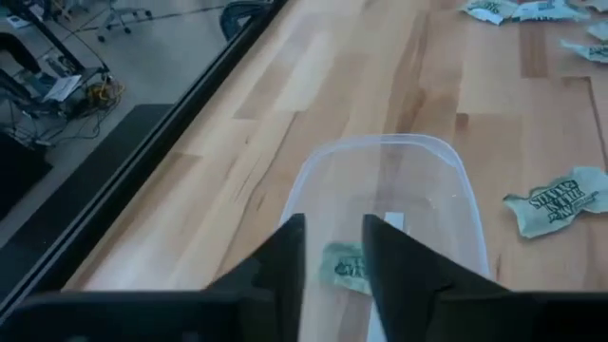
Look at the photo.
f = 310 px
Operator: Moving forward 10cm along where it's aimed, does the hand stay short of the packet seen at column 545, row 210? True or false?
Robot: false
Operator: What is the lateral distance, with direction, from the gripper tips to the packet seen at column 545, row 210, in cm? No need to be exact.
Robot: right by 12cm
